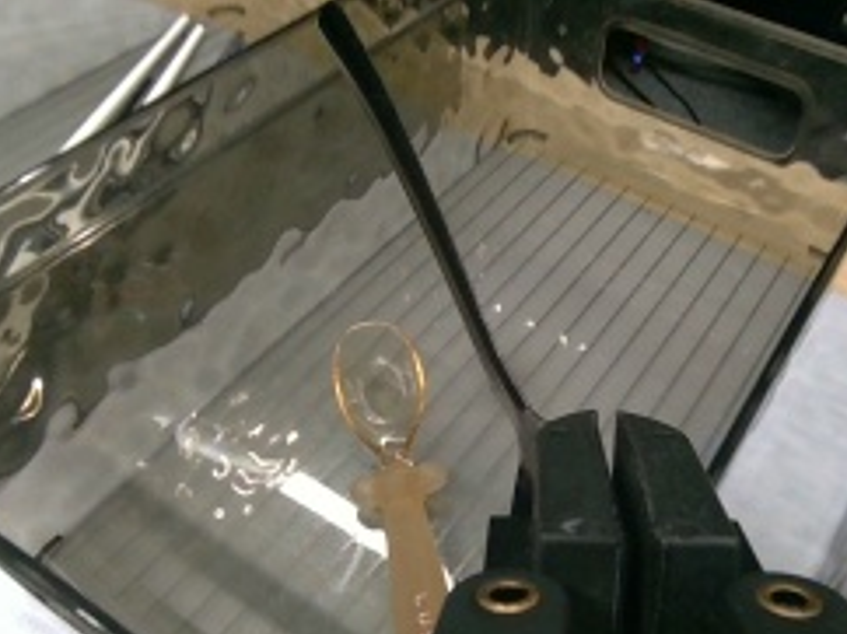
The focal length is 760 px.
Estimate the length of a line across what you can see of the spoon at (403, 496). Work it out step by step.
Real size: about 2.4 cm
Edges: (357, 505), (436, 491)
Size in pixels = sqrt((436 - 357)^2 + (505 - 491)^2) = 80 px
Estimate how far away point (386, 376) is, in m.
0.252
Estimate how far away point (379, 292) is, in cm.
27.3
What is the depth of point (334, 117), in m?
0.231
